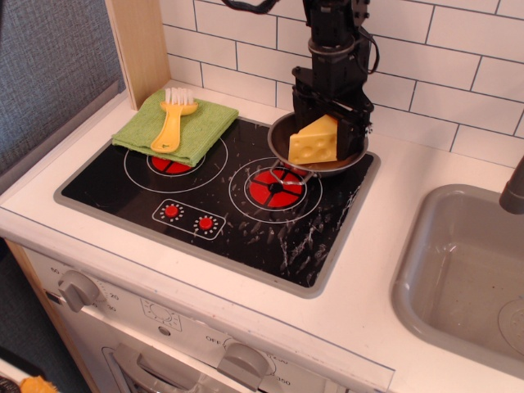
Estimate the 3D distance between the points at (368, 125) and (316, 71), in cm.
6.9
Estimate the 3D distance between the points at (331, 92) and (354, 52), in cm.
3.9
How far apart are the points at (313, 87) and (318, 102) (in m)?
0.02
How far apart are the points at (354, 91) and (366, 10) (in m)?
0.07
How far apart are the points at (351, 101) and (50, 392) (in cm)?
32.4
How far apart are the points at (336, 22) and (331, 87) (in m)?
0.06
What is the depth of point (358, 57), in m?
0.45
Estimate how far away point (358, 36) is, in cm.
44.0
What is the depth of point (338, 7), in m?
0.40
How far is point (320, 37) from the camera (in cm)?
42.4
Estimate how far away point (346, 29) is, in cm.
42.0
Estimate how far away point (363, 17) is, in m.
0.43
